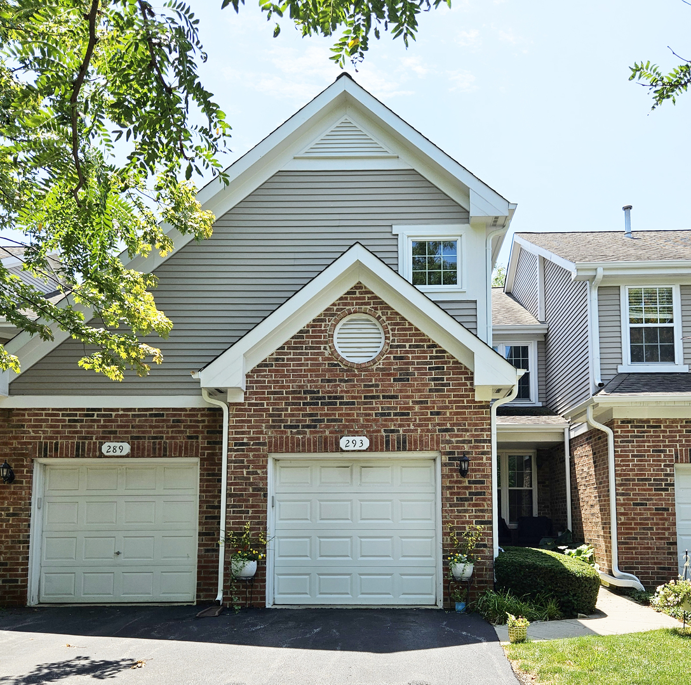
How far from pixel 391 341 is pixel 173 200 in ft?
11.8

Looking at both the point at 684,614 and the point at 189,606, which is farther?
the point at 189,606

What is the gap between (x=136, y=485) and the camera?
11641 mm

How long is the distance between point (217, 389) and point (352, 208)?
13.2 feet

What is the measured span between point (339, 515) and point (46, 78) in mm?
6762

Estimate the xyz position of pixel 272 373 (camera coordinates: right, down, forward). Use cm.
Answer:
(-103, 45, 1059)

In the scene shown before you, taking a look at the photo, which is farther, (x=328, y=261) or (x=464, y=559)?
(x=328, y=261)

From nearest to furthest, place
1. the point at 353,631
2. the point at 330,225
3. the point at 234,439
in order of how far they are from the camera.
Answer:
the point at 353,631 → the point at 234,439 → the point at 330,225

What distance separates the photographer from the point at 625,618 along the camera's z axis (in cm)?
1016

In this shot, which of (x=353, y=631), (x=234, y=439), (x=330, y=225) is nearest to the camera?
(x=353, y=631)

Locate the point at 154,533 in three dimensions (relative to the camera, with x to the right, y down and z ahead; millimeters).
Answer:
(-2932, 2942, 11438)

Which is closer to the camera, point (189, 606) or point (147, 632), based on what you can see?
point (147, 632)

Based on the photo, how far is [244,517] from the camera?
1033cm

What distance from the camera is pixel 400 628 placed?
898 cm

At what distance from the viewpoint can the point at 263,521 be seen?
1031 centimetres

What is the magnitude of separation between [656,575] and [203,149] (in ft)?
32.7

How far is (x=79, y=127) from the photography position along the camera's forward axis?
7312 millimetres

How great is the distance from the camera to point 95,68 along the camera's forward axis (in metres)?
8.38

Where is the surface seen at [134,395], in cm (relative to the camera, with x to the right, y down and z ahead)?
(-332, 83, 1170)

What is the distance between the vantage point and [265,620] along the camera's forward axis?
31.0 feet

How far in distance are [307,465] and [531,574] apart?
3.42m

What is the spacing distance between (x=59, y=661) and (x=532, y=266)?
50.2ft

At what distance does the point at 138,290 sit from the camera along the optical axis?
10.0 metres
